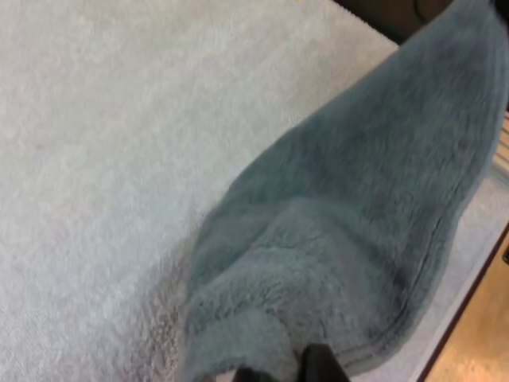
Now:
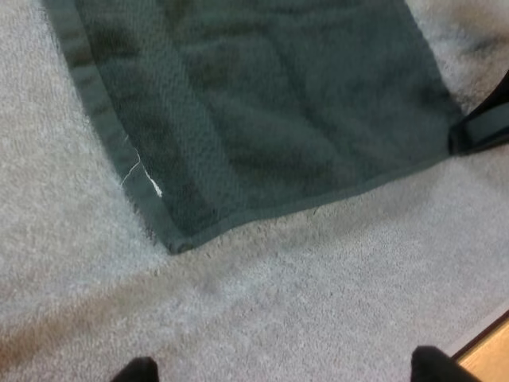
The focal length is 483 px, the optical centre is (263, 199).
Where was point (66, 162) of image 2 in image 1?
out of view
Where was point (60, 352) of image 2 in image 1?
out of view
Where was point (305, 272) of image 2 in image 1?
out of view
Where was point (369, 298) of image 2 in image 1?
out of view
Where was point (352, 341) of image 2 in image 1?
out of view
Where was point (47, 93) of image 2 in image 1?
out of view
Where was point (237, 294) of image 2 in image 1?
out of view
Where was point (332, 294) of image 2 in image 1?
out of view
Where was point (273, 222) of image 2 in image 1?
out of view
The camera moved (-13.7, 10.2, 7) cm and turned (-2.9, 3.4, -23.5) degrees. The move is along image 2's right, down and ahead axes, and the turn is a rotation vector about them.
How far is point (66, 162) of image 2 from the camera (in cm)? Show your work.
In image 1: out of view, so can't triangulate
Estimated depth: about 28.0 cm
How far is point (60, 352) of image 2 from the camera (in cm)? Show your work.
In image 1: out of view, so can't triangulate
Estimated depth: about 25.5 cm
